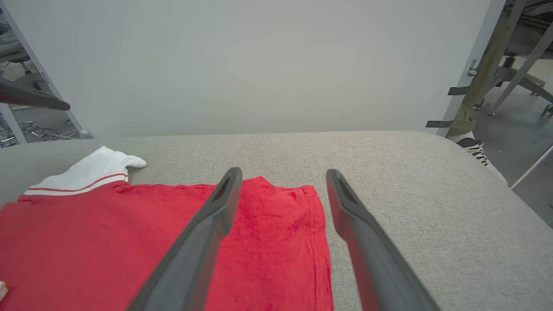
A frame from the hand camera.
Q: I'm trying to tell which is farther from the camera, the spot at pixel (268, 57) or the spot at pixel (460, 161).
A: spot at pixel (268, 57)
Q: I'm trying to tell which is farther from the camera, the spot at pixel (225, 221) or the spot at pixel (133, 56).
A: spot at pixel (133, 56)
Q: I'm trying to tell which is farther from the camera, the spot at pixel (100, 104) or the spot at pixel (360, 77).
A: spot at pixel (100, 104)
